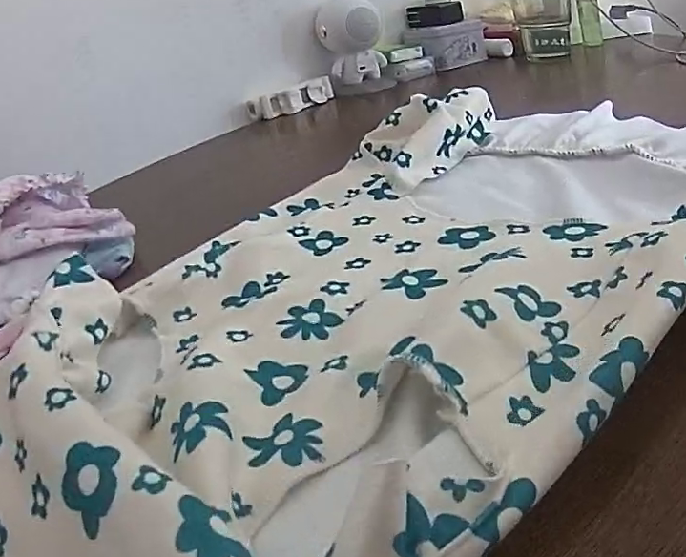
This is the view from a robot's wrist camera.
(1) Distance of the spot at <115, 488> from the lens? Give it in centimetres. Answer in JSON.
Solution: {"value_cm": 19.4}
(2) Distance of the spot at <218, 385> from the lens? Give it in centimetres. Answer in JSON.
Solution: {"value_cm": 27.5}
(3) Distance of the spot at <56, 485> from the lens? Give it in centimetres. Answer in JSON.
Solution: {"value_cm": 21.2}
